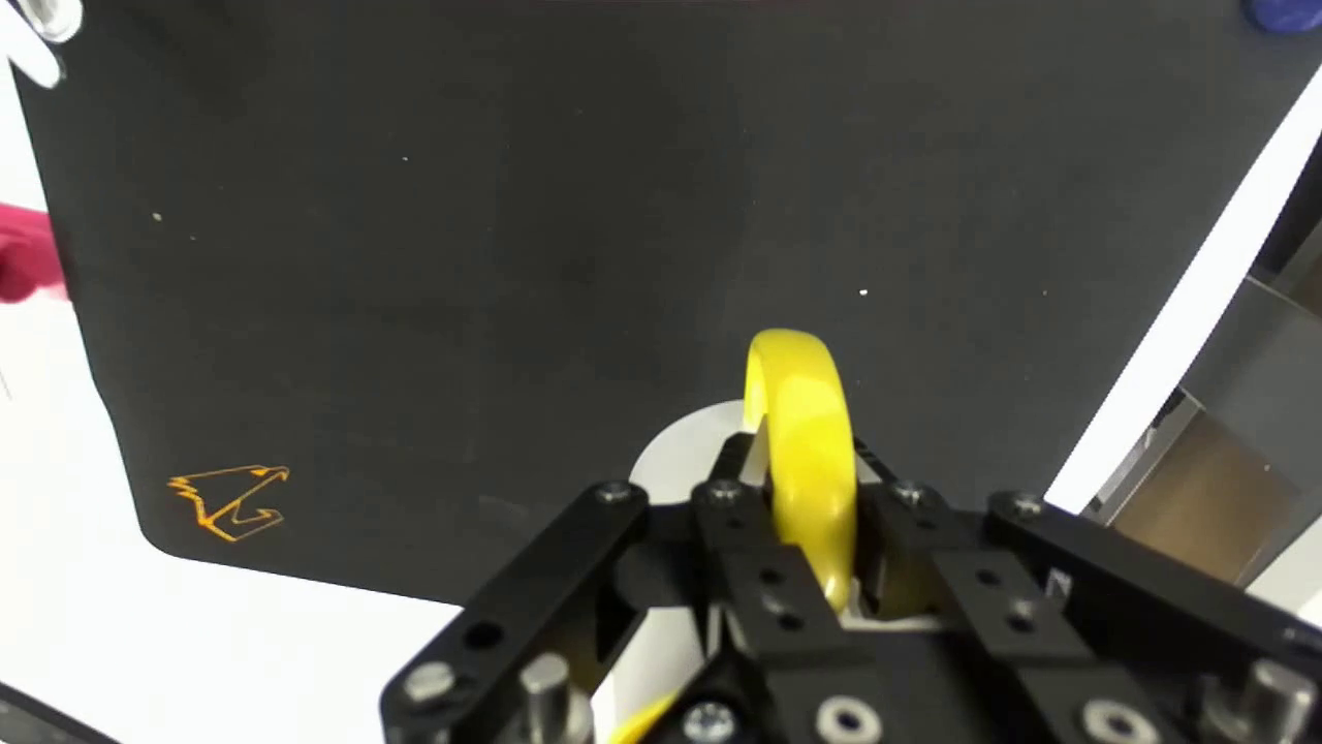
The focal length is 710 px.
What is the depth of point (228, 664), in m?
0.425
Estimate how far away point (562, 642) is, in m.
0.097
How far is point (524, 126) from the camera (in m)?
0.251
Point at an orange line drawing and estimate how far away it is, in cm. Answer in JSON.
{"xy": [235, 528], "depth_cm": 36.4}
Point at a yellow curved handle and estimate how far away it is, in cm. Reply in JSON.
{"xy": [791, 383], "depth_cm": 14.9}
